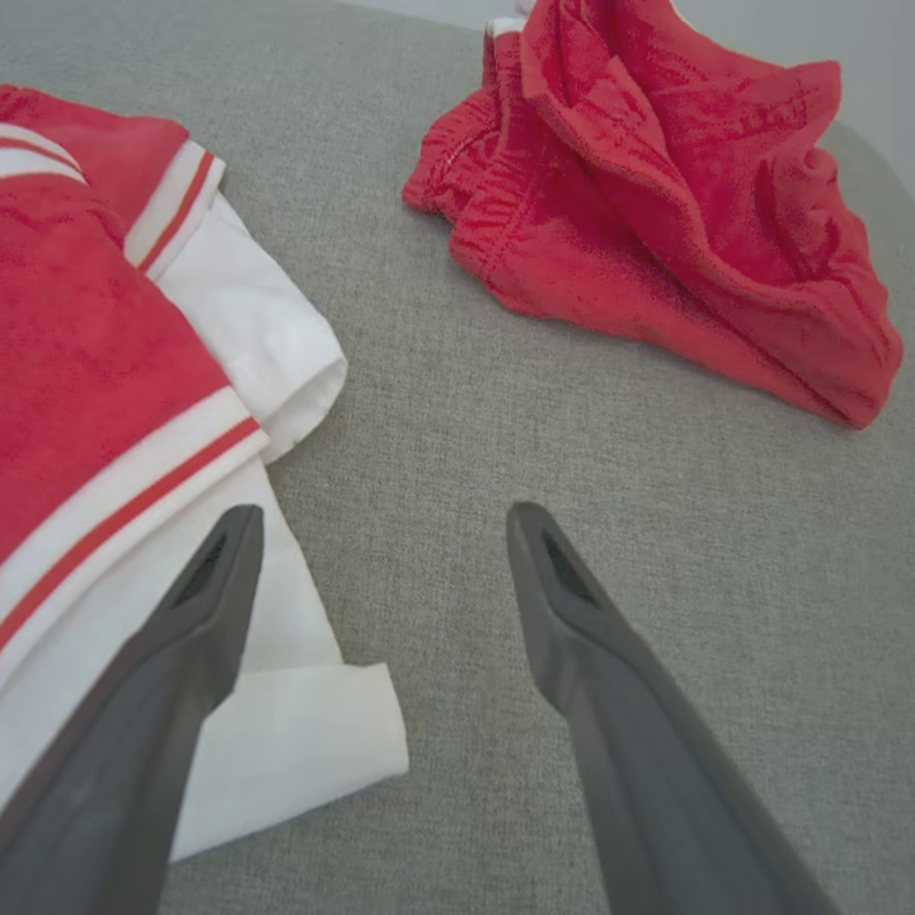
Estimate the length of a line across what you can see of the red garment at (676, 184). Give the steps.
True size: about 13.6 cm
Endpoints: (455, 109), (868, 250)
Size in pixels = sqrt((868 - 455)^2 + (250 - 109)^2) = 436 px
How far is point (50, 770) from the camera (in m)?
0.061
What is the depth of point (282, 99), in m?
0.249
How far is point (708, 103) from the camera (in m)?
0.184
